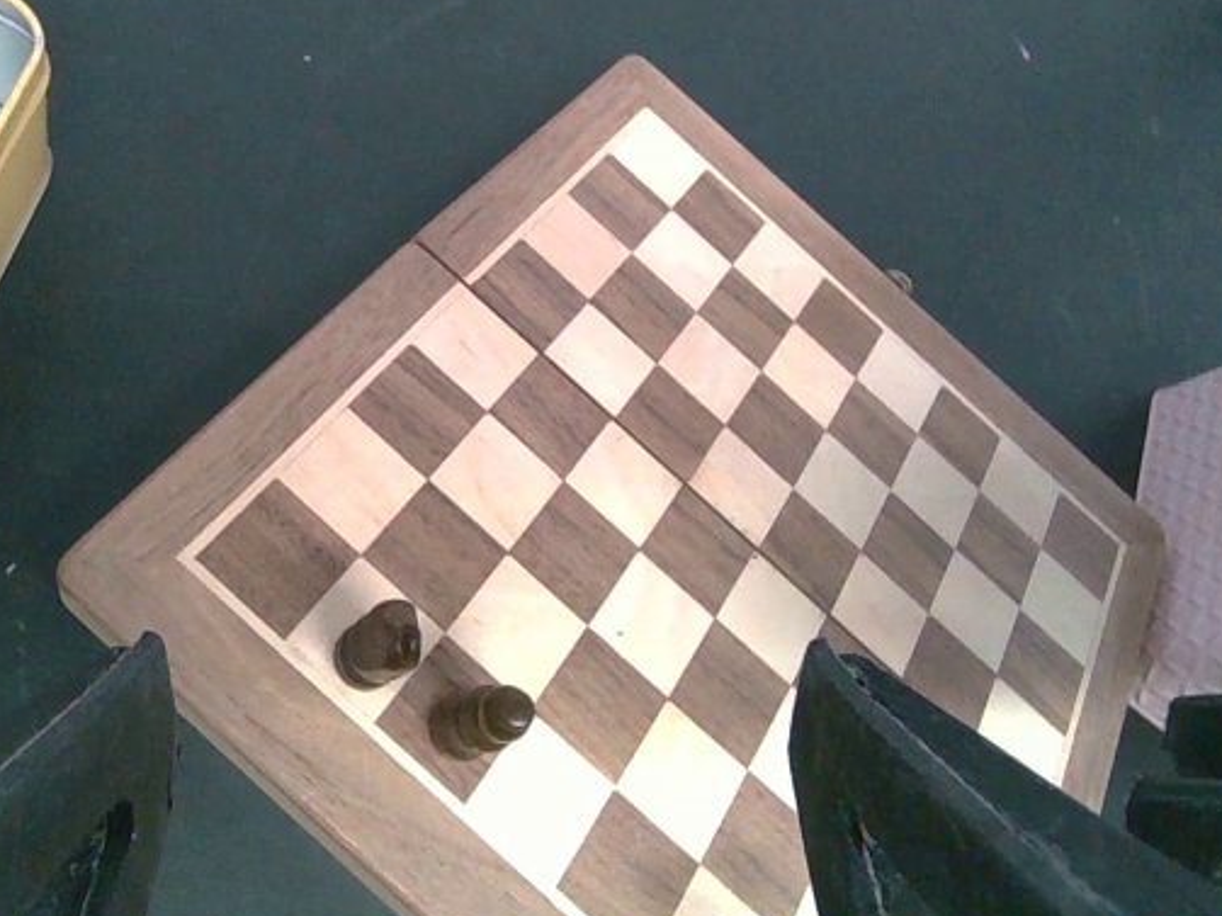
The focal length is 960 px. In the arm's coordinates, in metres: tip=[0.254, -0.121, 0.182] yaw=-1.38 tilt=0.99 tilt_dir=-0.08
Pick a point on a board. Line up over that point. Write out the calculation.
Board: at (632, 426)
Going straight down, the gripper lands at: (233, 804)
Gap right in the image: about 0.107 m
Gap up in the image: about 0.111 m
Image right, in the arm's axes = (cos(yaw), sin(yaw)) = (cos(-1.38), sin(-1.38)) = (0.190, -0.982)
Image up, in the arm's axes = (-sin(yaw), cos(yaw)) = (0.982, 0.190)
Move = gap right * image right + gap up * image up = 0.107 * (0.190, -0.982) + 0.111 * (0.982, 0.190) = (0.129, -0.084) m
New position = tip + move = (0.254, -0.121) + (0.129, -0.084) = (0.383, -0.205) m
Distance to move = sqrt(0.129^2 + (-0.084)^2) = 0.154 m
Lined up to begin with (within 0.02 m)? 0.154 >= 0.02, so no
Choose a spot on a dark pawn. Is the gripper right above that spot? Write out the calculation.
Dark pawn: at (377, 647)
Going straight down, the gripper lands at: (233, 804)
Gap right in the image: about 0.021 m
Gap up in the image: about 0.030 m
Image right, in the arm's axes = (cos(yaw), sin(yaw)) = (cos(-1.38), sin(-1.38)) = (0.190, -0.982)
Image up, in the arm's axes = (-sin(yaw), cos(yaw)) = (0.982, 0.190)
Move = gap right * image right + gap up * image up = 0.021 * (0.190, -0.982) + 0.030 * (0.982, 0.190) = (0.033, -0.015) m
New position = tip + move = (0.254, -0.121) + (0.033, -0.015) = (0.287, -0.136) m
Distance to move = sqrt(0.033^2 + (-0.015)^2) = 0.036 m
Lined up (within 0.02 m)? 0.036 >= 0.02, so no
